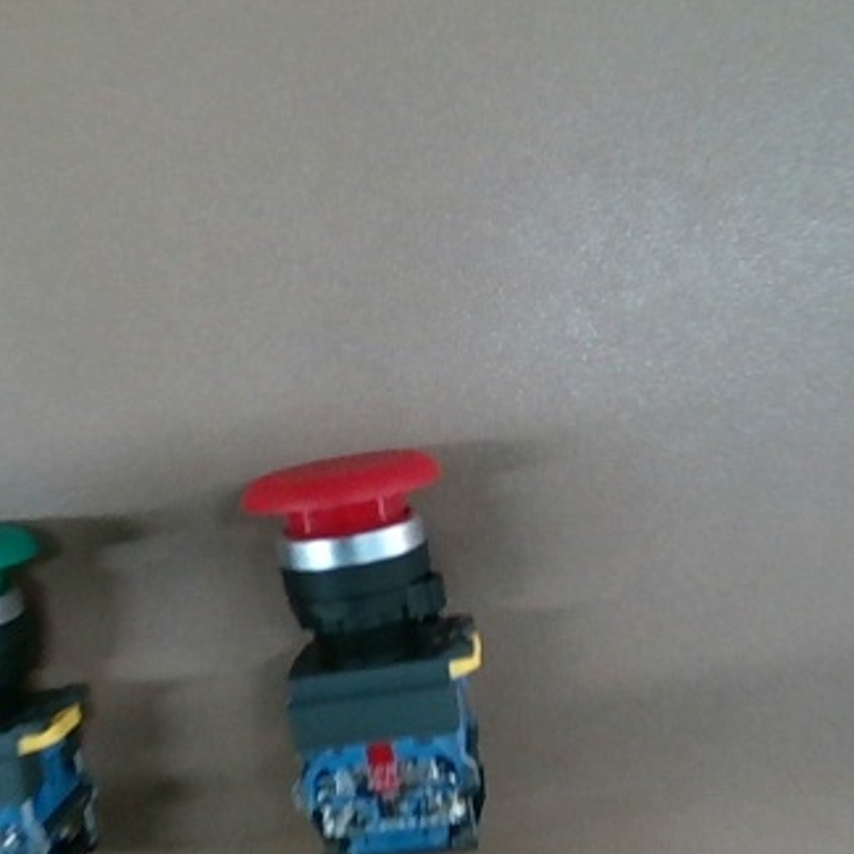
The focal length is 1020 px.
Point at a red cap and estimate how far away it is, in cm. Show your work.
Location: (350, 495)
Edge pixels: (249, 512), (433, 481)
Apparent size = √((433 - 249)² + (512 - 481)²) = 187 px
True size ≈ 3.5 cm
Depth = focal length · true size / apparent size = 1020 · 3.5 / 187 = 19.1 cm
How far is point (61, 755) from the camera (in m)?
0.22
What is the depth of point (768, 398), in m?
0.21
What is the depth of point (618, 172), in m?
0.20
